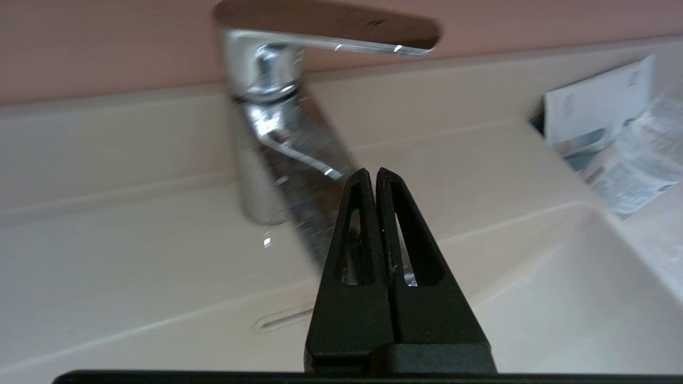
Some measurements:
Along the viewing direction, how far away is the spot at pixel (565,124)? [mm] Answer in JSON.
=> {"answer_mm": 368}
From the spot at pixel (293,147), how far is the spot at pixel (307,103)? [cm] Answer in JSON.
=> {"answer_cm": 3.4}
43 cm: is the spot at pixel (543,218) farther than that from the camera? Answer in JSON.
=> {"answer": false}
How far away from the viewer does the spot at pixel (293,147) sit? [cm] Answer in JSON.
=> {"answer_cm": 19.3}
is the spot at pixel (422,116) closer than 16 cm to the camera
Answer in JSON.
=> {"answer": false}
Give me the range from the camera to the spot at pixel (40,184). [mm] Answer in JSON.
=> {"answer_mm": 259}
